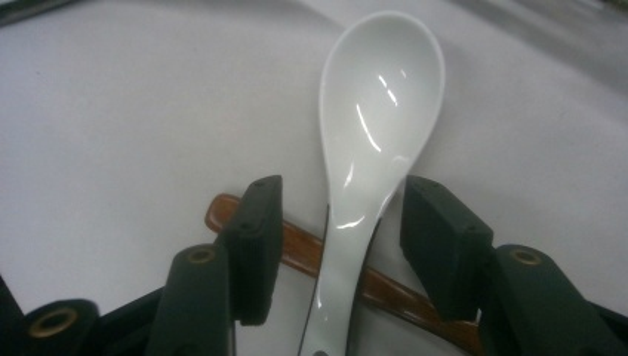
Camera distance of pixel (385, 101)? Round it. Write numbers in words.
four inches

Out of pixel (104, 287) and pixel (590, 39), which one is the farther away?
pixel (104, 287)

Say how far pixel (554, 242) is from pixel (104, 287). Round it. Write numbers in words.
seven inches

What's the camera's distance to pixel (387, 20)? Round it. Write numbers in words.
four inches

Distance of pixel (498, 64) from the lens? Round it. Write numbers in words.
five inches

